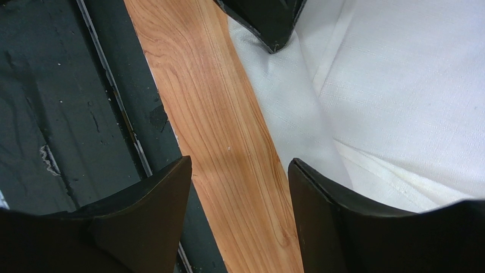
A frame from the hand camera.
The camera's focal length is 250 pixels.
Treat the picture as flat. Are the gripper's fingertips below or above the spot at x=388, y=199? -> The gripper's fingertips appear above the spot at x=388, y=199 in the picture.
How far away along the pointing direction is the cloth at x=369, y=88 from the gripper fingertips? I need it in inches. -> About 2.6 inches along the axis.
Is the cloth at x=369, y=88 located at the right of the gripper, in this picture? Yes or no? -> Yes.
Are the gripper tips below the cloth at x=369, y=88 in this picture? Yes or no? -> Yes.
